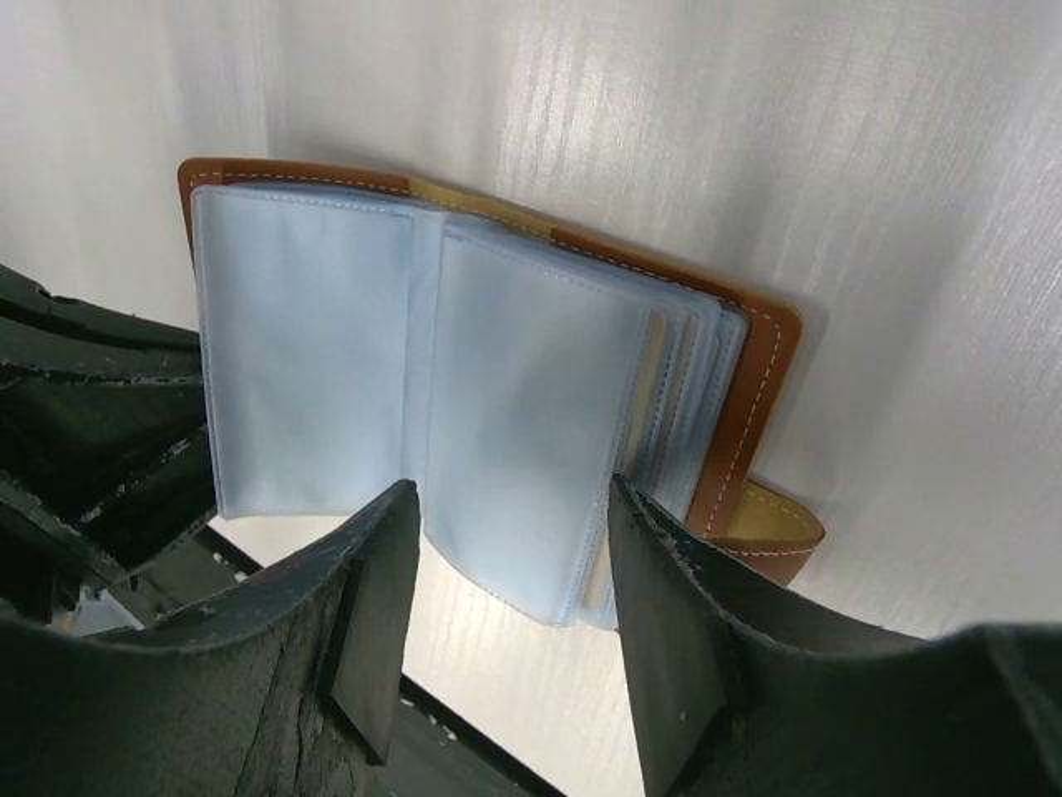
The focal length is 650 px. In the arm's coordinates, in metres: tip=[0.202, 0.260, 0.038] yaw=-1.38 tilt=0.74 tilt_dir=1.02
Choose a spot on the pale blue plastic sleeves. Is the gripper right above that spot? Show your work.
Pale blue plastic sleeves: pixel (417, 382)
Spot straight below the gripper: (539, 474)
Offset right in the image ≈ -0.040 m
Offset up in the image ≈ 0.014 m
Image right, in the arm's axes = (cos(yaw), sin(yaw)) = (cos(-1.38), sin(-1.38)) = (0.190, -0.982)
Image up, in the arm's axes = (-sin(yaw), cos(yaw)) = (0.982, 0.190)
Move = offset right * image right + offset up * image up = -0.040 * (0.190, -0.982) + 0.014 * (0.982, 0.190) = (0.006, 0.042) m
Target = tip + move = (0.202, 0.260) + (0.006, 0.042) = (0.208, 0.302) m
Distance to move = sqrt(0.006^2 + 0.042^2) = 0.042 m
Lined up (within 0.02 m)? 0.042 >= 0.02, so no
